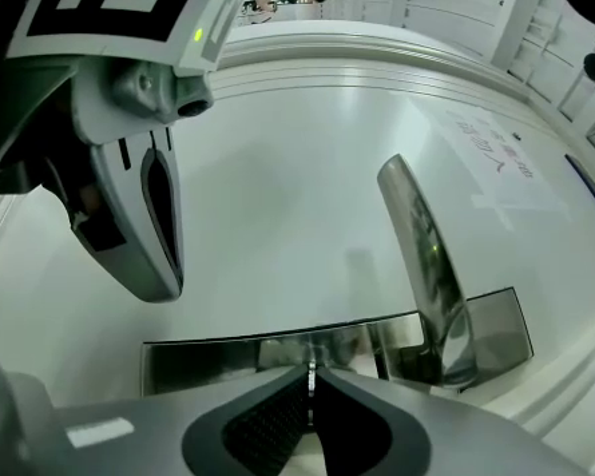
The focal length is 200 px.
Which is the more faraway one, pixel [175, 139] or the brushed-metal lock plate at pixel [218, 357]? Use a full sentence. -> In terms of distance to the camera, between pixel [175, 139] and the brushed-metal lock plate at pixel [218, 357] the larger belongs to pixel [175, 139].
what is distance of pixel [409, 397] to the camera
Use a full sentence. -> Along the camera's viewing axis, pixel [409, 397] is 5.3 cm out.
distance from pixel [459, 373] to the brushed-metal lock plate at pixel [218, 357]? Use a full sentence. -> distance from pixel [459, 373] to the brushed-metal lock plate at pixel [218, 357] is roughly 14.9 cm
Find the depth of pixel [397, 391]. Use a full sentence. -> Seen from the camera, pixel [397, 391] lies at a depth of 5.9 cm.
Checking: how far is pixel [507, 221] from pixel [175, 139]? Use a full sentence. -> Measured point to point, pixel [507, 221] and pixel [175, 139] are 48.4 cm apart.
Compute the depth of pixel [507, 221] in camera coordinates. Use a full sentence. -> The camera is separated from pixel [507, 221] by 17.2 cm.
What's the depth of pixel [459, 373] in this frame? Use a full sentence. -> Pixel [459, 373] lies at roughly 6.1 cm from the camera.
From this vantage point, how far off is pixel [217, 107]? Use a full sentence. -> Looking through the camera, pixel [217, 107] is about 34.9 cm away.
